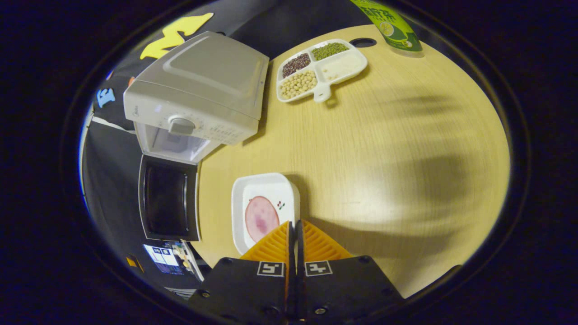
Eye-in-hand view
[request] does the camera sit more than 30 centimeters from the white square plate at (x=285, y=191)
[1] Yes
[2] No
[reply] 2
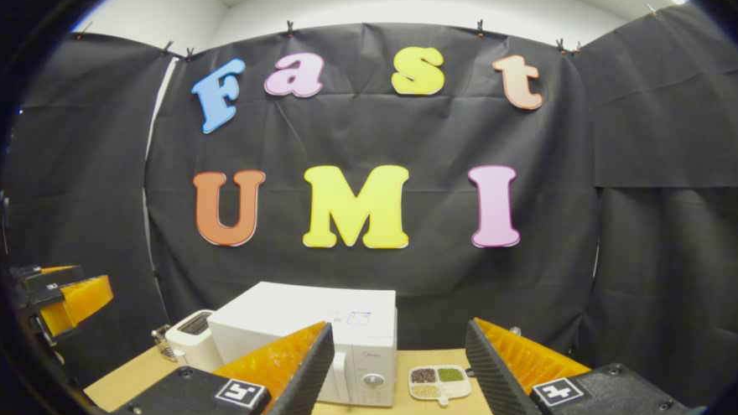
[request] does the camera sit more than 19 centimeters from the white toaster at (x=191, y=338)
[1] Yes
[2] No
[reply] 1
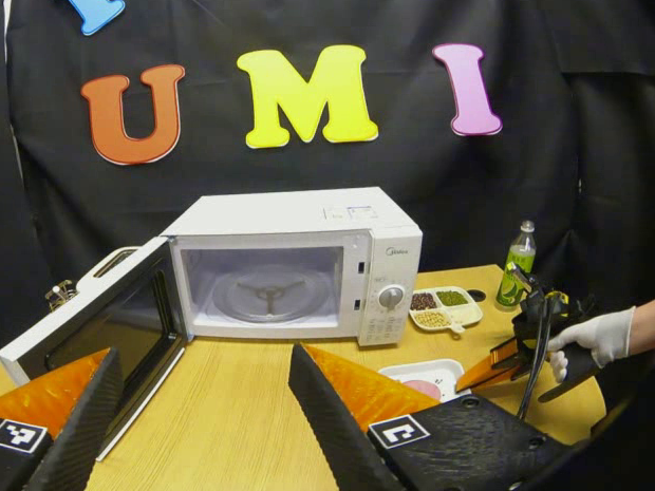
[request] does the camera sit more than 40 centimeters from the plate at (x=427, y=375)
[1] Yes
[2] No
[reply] 1
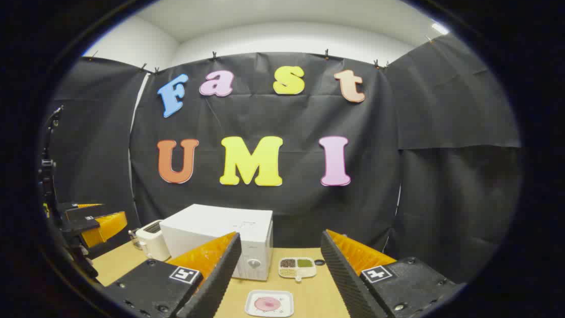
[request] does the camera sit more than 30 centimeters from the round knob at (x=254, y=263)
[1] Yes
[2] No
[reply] 1
